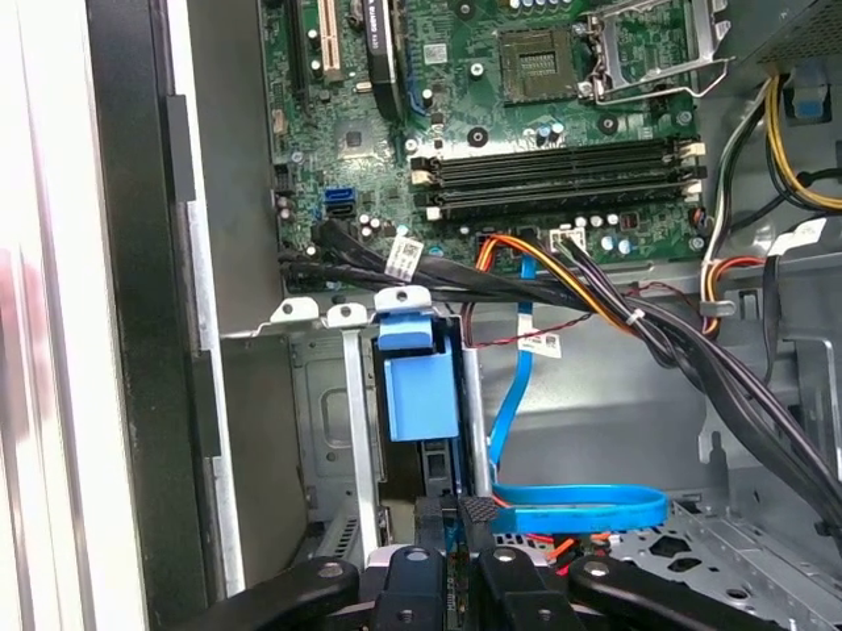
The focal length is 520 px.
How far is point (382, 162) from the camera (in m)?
0.30
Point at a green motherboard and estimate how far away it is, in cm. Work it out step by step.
Location: (492, 71)
Edge pixels: (272, 132), (696, 132)
Apparent size = 696 - 272 = 424 px
True size ≈ 24.1 cm
Depth = focal length · true size / apparent size = 520 · 24.1 / 424 = 29.6 cm
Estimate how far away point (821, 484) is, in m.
0.19
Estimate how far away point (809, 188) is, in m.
0.30
